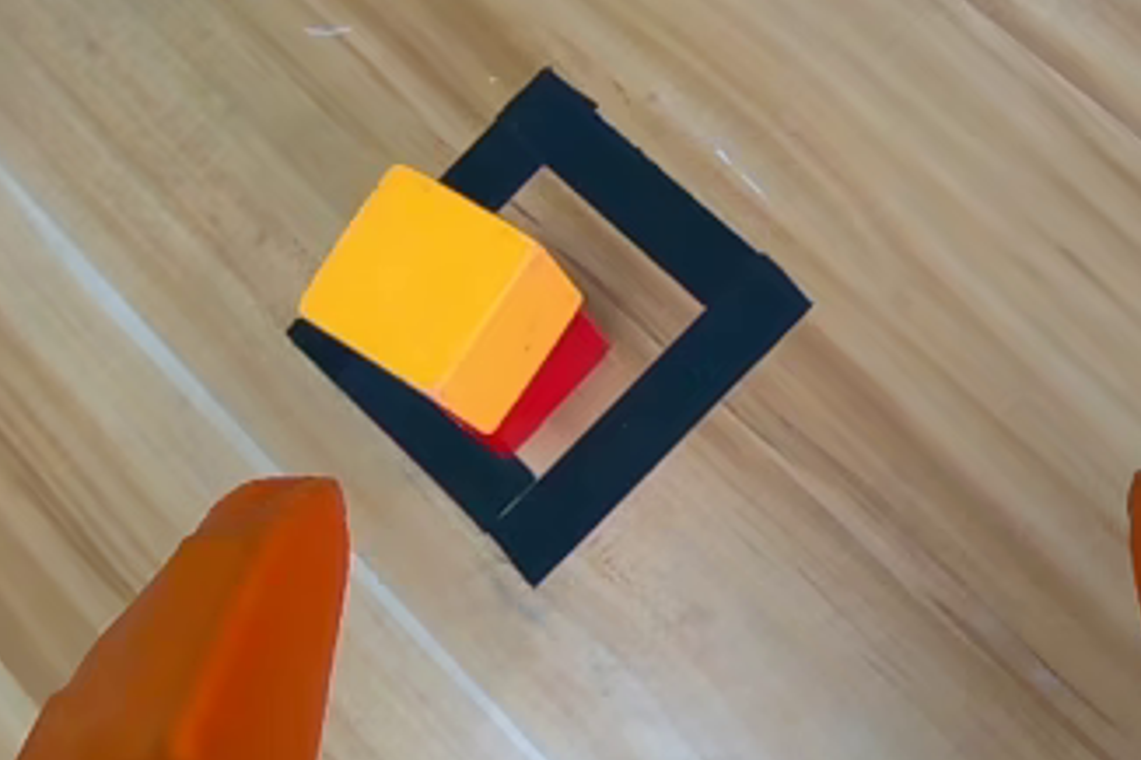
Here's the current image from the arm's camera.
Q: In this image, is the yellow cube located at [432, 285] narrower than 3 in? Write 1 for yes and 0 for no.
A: 1
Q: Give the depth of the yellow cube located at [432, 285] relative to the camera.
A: 11.2 in
